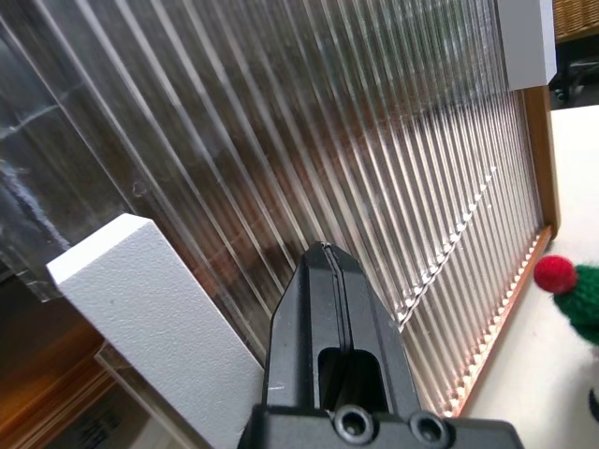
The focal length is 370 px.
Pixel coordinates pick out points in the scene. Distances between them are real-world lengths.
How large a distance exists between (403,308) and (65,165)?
0.122 m

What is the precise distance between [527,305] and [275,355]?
21.9 centimetres

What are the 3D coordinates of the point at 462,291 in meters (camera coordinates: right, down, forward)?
(0.078, 0.031, 0.175)

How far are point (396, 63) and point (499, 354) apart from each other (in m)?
0.173

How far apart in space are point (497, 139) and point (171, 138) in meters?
0.175

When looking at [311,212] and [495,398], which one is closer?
[311,212]

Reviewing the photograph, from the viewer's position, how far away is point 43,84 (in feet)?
0.212

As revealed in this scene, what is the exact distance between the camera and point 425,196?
0.500 ft

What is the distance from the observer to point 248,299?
0.322 feet

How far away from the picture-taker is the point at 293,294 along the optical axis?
0.285ft

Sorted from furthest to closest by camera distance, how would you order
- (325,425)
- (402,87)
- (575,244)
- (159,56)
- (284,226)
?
1. (575,244)
2. (402,87)
3. (284,226)
4. (159,56)
5. (325,425)

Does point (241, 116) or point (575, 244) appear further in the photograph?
point (575, 244)

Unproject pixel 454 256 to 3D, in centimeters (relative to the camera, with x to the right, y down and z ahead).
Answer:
(7.0, 1.4, 16.7)

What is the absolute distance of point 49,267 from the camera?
64 millimetres

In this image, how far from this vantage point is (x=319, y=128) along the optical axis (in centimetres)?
11.3

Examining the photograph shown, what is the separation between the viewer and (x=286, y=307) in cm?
8.2

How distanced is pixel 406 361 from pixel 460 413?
12.0 cm

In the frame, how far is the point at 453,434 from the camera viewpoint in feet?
0.190

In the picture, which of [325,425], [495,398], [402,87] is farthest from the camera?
[495,398]

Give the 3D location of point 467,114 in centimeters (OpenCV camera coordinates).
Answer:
(7.8, -5.2, 16.9)

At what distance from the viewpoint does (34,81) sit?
0.209 ft

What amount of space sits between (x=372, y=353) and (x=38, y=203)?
66 millimetres

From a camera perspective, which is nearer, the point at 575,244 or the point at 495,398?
the point at 495,398
